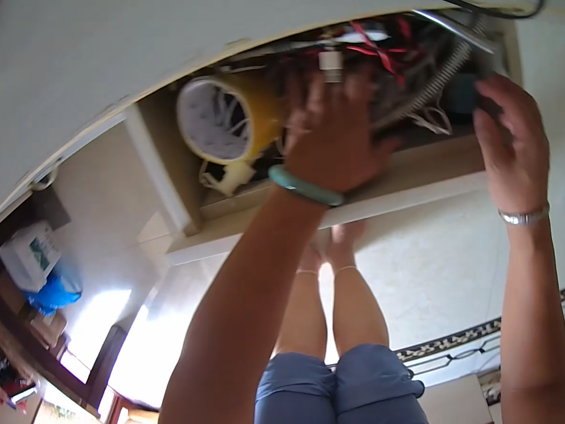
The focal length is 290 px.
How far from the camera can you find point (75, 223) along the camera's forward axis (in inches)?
33.04

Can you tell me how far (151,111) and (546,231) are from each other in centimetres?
37.8

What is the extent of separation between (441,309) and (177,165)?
3.206 ft

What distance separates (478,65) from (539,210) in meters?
0.185

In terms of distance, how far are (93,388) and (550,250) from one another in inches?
53.21

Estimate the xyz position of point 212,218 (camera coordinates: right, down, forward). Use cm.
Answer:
(-8.0, 0.7, 32.7)

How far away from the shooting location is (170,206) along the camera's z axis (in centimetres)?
30.2

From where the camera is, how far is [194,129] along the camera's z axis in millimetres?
277

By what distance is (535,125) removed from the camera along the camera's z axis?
6.25 inches

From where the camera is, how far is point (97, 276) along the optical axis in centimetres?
101.9

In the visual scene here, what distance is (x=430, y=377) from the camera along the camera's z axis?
113.1 centimetres

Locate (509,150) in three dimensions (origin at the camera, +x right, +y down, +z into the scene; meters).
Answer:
(0.180, -0.052, 0.179)

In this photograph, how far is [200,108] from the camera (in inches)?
11.17

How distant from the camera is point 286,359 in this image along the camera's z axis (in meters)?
0.472

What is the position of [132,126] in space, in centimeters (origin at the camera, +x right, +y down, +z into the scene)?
(-15.1, -8.5, 25.5)

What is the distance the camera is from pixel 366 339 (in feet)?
1.787

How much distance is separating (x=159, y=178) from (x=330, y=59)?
0.202 m

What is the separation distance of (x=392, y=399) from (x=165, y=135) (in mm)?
498
